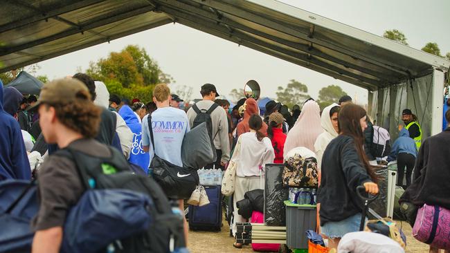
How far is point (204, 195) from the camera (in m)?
14.38
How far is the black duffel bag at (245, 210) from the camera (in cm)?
1624.9
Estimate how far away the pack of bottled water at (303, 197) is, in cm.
1389.3
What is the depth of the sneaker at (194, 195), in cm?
1421.0
